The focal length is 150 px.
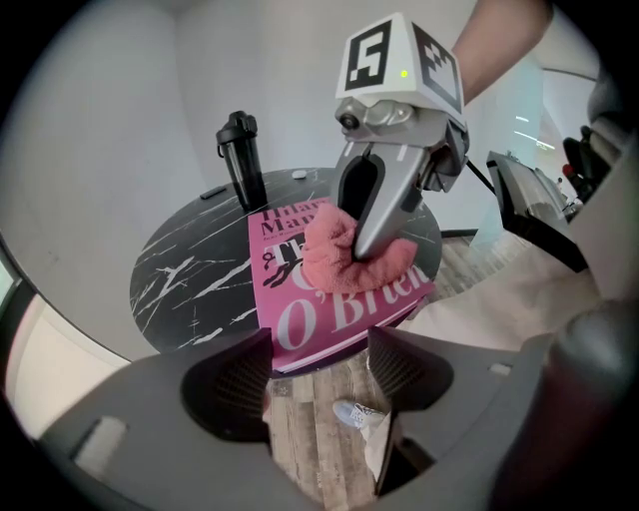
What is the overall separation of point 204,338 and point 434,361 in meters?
0.191

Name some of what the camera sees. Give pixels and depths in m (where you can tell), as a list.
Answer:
- counter (191, 269): 0.202 m
- book (299, 330): 0.106 m
- pale shoe (357, 413)
- cloth (335, 250): 0.117 m

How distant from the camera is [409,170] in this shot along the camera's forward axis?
84 mm

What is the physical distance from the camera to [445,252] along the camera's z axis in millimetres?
1186

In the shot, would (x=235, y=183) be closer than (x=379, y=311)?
No

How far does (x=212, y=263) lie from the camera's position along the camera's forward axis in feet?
0.684

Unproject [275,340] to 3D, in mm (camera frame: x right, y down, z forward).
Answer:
(-32, 64, 100)

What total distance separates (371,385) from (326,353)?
788mm

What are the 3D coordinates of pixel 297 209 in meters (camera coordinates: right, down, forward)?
(-0.038, -0.079, 0.254)

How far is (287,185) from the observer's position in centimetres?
46.6

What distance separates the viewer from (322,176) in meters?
0.517

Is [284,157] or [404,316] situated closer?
[404,316]

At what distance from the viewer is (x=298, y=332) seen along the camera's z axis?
105 millimetres

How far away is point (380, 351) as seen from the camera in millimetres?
71

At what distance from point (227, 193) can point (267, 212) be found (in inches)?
14.26

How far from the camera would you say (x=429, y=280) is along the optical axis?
128 mm

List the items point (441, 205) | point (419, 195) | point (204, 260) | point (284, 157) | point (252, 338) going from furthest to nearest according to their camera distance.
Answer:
point (441, 205), point (284, 157), point (204, 260), point (419, 195), point (252, 338)
